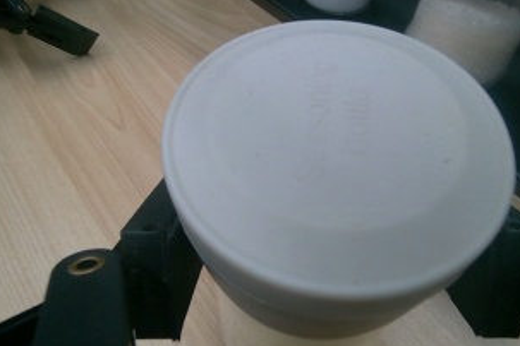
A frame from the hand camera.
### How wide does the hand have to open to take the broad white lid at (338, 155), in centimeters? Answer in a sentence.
From the image, the width of the broad white lid at (338, 155) is estimated at 6.0 cm.

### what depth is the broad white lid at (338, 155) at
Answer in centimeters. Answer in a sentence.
The distance between the lens and the broad white lid at (338, 155) is 6.3 cm.

